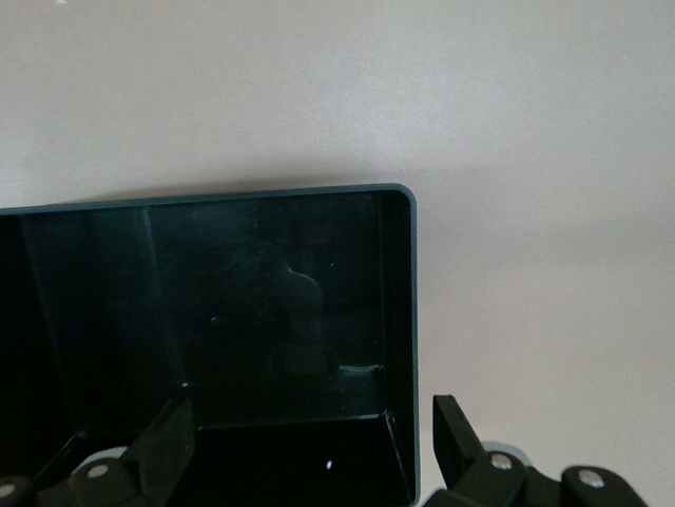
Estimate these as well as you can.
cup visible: No
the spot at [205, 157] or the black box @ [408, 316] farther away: The spot at [205, 157]
